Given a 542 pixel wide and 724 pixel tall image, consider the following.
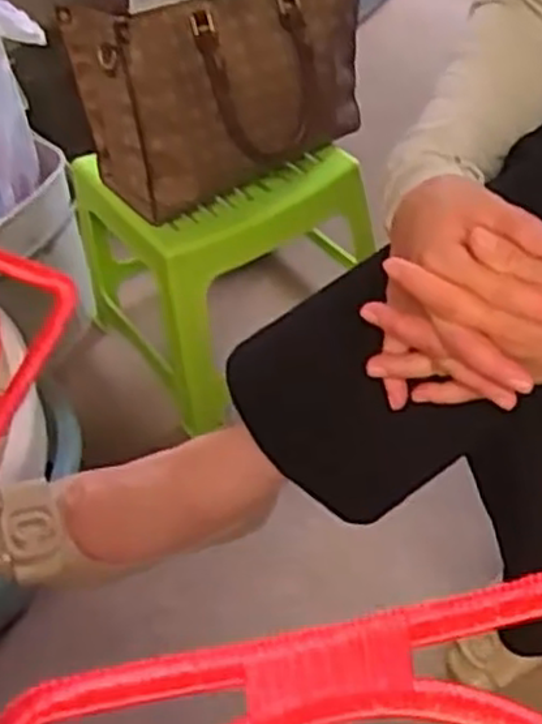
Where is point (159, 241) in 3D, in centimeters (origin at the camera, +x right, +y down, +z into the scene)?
(-12.6, -13.9, 104.5)

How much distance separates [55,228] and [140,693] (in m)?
0.891

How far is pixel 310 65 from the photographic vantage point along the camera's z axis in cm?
104.6

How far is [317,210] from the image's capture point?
43.85 inches

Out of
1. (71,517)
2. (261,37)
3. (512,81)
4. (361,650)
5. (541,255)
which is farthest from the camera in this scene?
(261,37)

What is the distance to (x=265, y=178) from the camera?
1.121 m

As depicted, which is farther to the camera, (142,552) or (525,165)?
(142,552)

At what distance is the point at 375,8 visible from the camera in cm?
221.9

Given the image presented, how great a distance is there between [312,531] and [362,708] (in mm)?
644

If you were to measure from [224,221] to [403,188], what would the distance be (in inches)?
21.28

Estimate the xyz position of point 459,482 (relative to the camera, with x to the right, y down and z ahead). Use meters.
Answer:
(0.216, 0.136, 1.028)

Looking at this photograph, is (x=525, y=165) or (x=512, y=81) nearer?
(x=525, y=165)

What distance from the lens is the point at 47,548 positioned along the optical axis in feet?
2.388

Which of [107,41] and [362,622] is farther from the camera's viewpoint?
[107,41]

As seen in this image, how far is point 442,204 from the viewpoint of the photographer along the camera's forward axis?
0.547 m

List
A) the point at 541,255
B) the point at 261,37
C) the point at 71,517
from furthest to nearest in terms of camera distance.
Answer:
the point at 261,37
the point at 71,517
the point at 541,255

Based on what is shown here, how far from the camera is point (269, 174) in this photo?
112.1cm

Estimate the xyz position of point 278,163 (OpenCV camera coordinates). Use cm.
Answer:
(0.9, -24.8, 111.5)

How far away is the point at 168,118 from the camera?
98.0cm

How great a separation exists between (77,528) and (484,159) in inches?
16.62

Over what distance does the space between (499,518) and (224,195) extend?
560 millimetres

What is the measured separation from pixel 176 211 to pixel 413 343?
56.3 cm

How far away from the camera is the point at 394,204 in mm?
571
